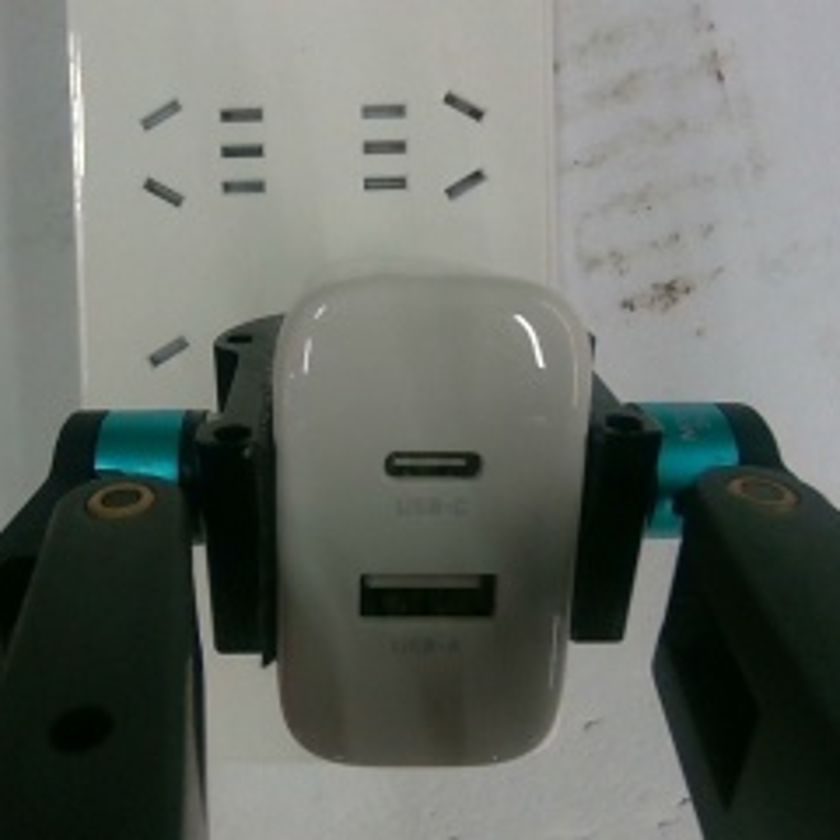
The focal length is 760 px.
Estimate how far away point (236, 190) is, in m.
0.135
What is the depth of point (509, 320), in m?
0.081
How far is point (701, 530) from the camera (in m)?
0.074
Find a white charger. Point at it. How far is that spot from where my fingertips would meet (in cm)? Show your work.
Where the fingertips would meet: at (395, 463), depth ≈ 11.2 cm
White charger: at (421, 540), depth ≈ 8.6 cm
Forward = object depth - fingertip depth = 8.6 - 11.2 = -2.6 cm
Right of the fingertips ≈ 0.1 cm
Down from the fingertips ≈ 0.7 cm
Straight-line distance = sqrt(forward^2 + right^2 + down^2) = sqrt((-2.6)^2 + 0.1^2 + 0.7^2) = 2.7 cm
